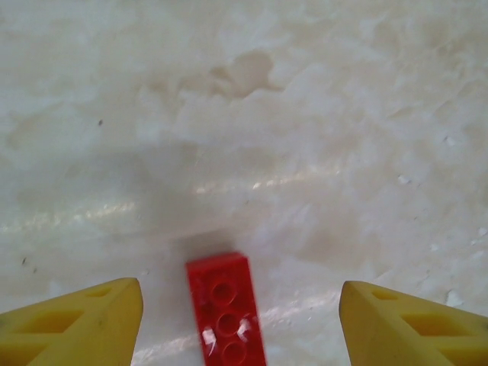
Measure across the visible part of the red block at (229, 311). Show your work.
Actual span: about 3.1 cm
Edges: (196, 318), (255, 307)
Apparent span = sqrt((255 - 196)^2 + (318 - 307)^2) = 60 px
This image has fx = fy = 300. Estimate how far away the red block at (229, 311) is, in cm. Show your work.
Distance = focal length * actual span / apparent span = 300 * 3.1 / 60 = 15.5 cm
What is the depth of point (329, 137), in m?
0.193
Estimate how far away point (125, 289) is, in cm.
8.1
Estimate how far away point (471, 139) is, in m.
0.224
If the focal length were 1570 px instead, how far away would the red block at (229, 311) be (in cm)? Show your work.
Distance = focal length * actual span / apparent span = 1570 * 3.1 / 60 = 81.1 cm
